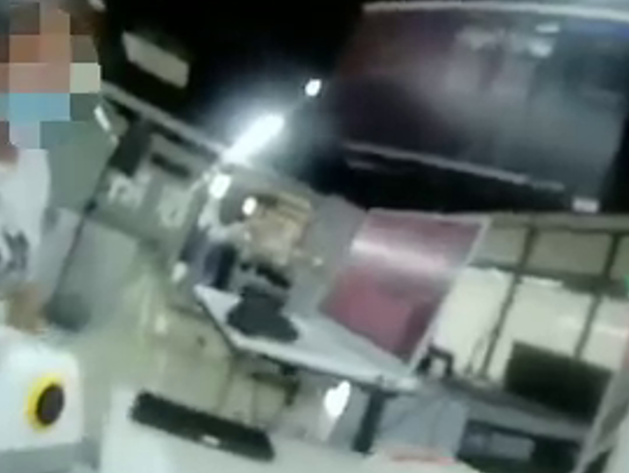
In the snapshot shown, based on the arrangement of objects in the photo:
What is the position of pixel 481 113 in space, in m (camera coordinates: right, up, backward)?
(0.245, 0.194, -0.712)

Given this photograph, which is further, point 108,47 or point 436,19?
point 108,47

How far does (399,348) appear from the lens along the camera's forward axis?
2.173 ft

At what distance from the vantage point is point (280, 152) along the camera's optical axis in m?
5.086

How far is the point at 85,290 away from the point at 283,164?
2385mm

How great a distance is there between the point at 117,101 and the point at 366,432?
470.9cm

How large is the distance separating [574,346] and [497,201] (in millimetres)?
3373

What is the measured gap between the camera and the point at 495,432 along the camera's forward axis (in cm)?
207.2

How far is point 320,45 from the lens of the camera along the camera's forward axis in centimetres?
362.2

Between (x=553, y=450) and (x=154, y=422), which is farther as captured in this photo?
(x=553, y=450)

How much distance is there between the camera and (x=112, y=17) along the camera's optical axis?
4.172 meters

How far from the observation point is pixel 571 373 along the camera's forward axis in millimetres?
2721

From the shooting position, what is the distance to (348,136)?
882mm

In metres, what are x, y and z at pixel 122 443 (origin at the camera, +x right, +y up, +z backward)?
(-0.196, -0.181, -0.417)

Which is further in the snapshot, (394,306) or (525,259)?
(525,259)

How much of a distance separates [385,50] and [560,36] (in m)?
0.345

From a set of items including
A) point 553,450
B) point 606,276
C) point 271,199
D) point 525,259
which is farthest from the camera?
point 271,199

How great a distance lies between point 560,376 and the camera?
2.803 meters

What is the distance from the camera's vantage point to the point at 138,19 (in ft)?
13.850

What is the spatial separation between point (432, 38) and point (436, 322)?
0.526 m

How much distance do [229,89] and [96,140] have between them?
1369 millimetres

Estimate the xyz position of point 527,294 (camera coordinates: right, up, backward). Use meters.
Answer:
(1.863, -0.510, -4.035)

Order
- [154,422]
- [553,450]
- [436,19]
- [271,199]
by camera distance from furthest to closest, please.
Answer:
[271,199] → [553,450] → [436,19] → [154,422]
